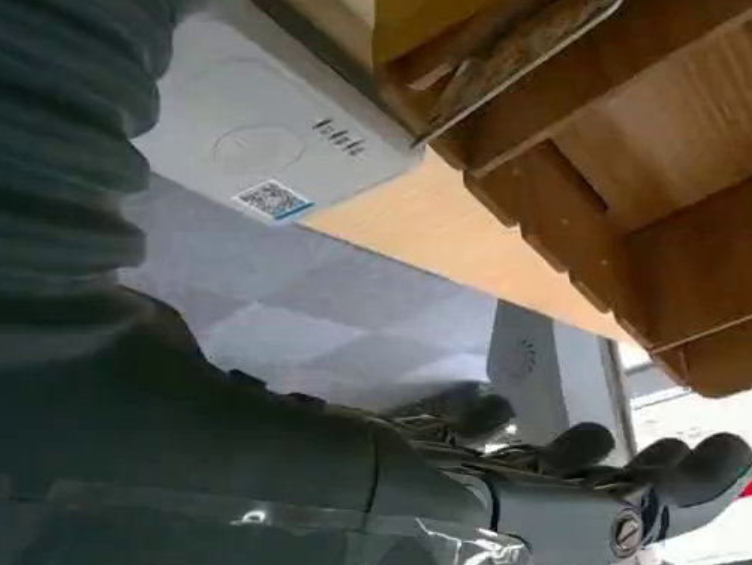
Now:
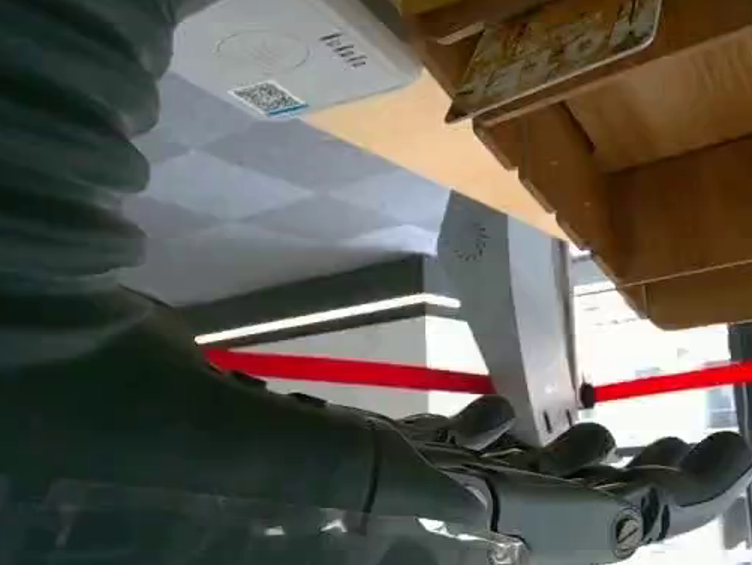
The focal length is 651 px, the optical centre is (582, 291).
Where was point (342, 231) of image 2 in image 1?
[398, 368]
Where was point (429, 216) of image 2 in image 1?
[478, 341]
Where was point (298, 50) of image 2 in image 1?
[294, 142]
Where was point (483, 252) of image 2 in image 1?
[532, 369]
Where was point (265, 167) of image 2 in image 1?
[320, 311]
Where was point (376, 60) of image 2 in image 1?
[374, 144]
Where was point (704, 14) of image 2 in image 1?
[690, 13]
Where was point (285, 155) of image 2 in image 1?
[338, 297]
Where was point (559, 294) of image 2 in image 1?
[615, 404]
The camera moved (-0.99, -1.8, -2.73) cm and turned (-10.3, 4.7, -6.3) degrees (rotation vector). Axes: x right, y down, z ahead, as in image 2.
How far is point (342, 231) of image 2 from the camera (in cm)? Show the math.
Match in image 1: (398, 368)
Lens distortion: small
Without the rotation = (398, 368) rotated by (10.3, -4.7, 6.3) degrees = (338, 227)
Disparity in x = 338 − 342 = -4 px, too small to triangulate
Depth by eye ≈ 283.3 cm
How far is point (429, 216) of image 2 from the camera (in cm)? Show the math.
Match in image 1: (478, 341)
Lens distortion: small
Without the rotation = (478, 341) rotated by (10.3, -4.7, 6.3) degrees = (423, 209)
Disparity in y = 209 − 216 = -7 px, too small to triangulate
Depth by eye ≈ 278.5 cm
